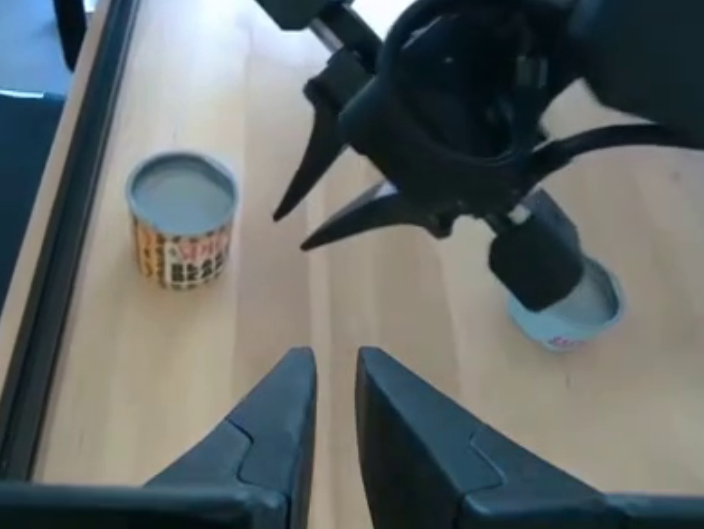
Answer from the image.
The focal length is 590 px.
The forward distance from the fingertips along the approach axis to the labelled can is 223 millimetres.
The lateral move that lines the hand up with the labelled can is 64 millimetres left.
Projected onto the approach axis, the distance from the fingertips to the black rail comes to 271 millimetres.
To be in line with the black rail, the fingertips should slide 149 millimetres left.
